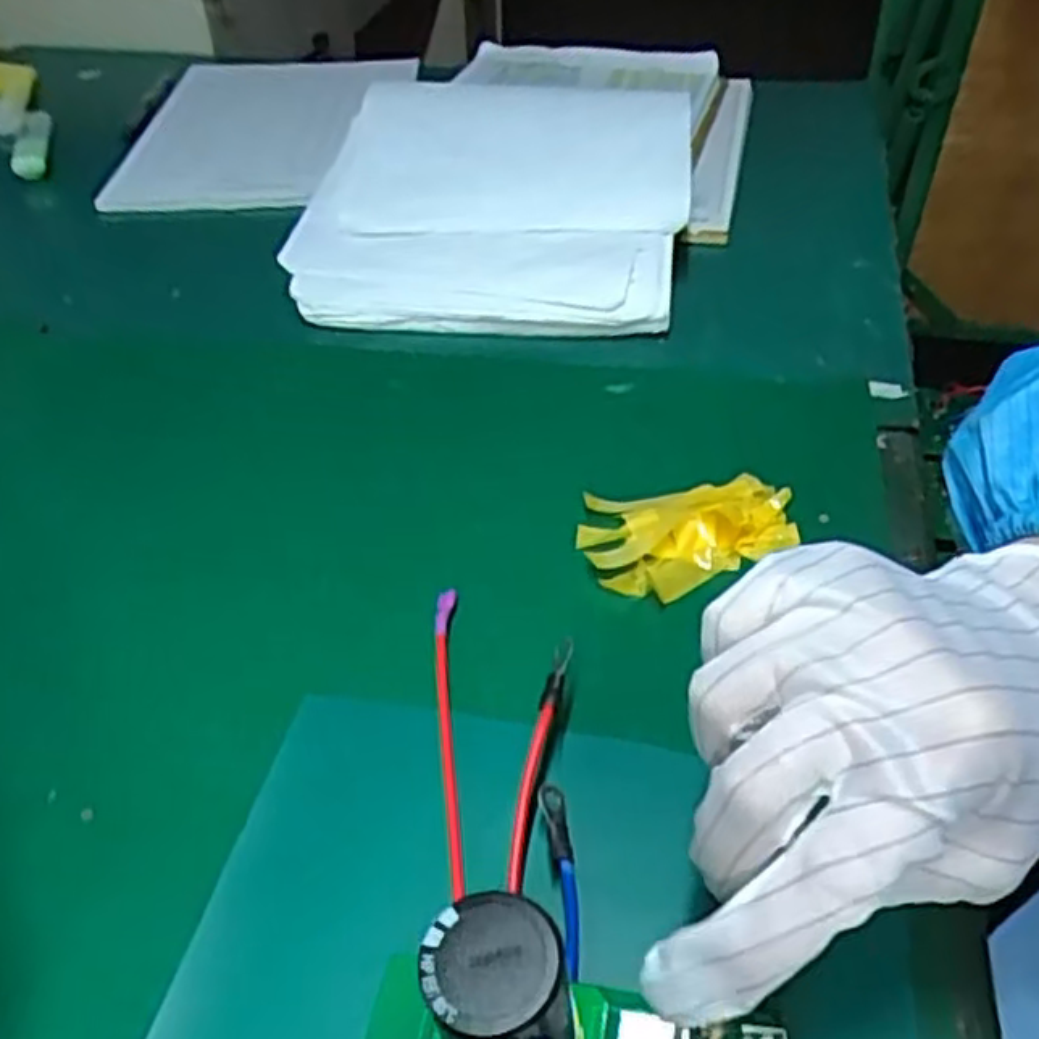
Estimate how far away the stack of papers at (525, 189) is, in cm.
61.3
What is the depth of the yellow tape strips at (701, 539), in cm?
44.1
